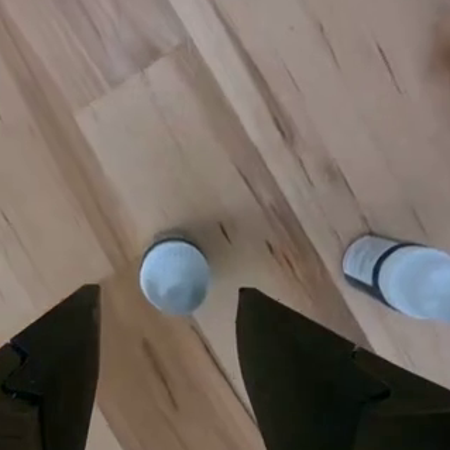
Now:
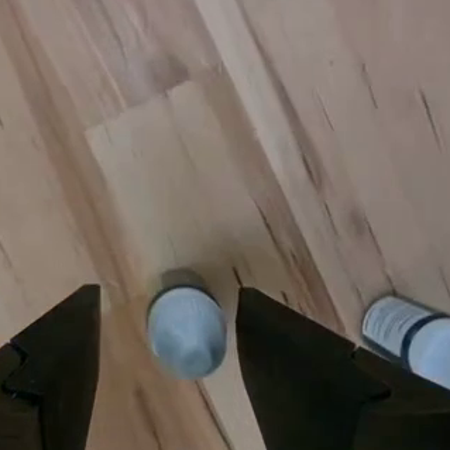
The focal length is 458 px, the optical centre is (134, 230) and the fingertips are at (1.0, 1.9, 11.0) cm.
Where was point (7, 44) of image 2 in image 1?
out of view
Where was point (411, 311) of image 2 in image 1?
[383, 244]
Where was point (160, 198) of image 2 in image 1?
[146, 167]
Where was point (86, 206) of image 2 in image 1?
[82, 182]
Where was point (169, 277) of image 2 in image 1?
[161, 235]
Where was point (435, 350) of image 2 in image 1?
[398, 272]
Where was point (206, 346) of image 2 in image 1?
[192, 285]
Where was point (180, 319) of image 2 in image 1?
[169, 266]
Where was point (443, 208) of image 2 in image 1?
[409, 149]
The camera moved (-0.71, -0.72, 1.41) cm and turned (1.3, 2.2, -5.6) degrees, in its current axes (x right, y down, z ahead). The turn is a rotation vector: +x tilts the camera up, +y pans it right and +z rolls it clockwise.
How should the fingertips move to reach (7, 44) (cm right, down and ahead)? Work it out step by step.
Same point in image 1: out of view, so can't triangulate
Depth ≈ 12.9 cm
Right of the camera = (x − centre x) × depth / focal length = (7 − 134) × 12.9 / 458 = -3.6 cm
Down from the camera = (y − centre y) × depth / focal length = (44 − 230) × 12.9 / 458 = -5.2 cm
From the fingertips = (right, down, depth) − fingertips = (-3.6, -5.2, 12.9) − (1.0, 1.9, 11.0) = (-4.6, -7.1, 1.9) cm
Would closing now pinch that exact spot? no
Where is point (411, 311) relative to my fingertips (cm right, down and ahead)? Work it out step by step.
Same point in image 1: (383, 244)
Lens distortion: small
Without the rotation = (383, 244) rotated by (-1.3, -2.2, 5.6) degrees = (358, 277)
Parallax in x = 358 − 411 = -53 px
Pixels from centre = 358 − 134 = 224 px
Depth = (focal length × move right − pixels from centre × move ahead) / parallax = (458 × (-0.71) − 224 × 1.41) / (-53) = (-325.18 − 315.84) / (-53) = -641.02 / (-53) = 12.1 cm
Right of the camera = (x − centre x) × depth / focal length = (411 − 134) × 12.1 / 458 = 7.3 cm
Down from the camera = (y − centre y) × depth / focal length = (311 − 230) × 12.1 / 458 = 2.1 cm
From the fingertips = (right, down, depth) − fingertips = (7.3, 2.1, 12.1) − (1.0, 1.9, 11.0) = (6.3, 0.2, 1.1) cm
Would closing now pinch that exact spot? no
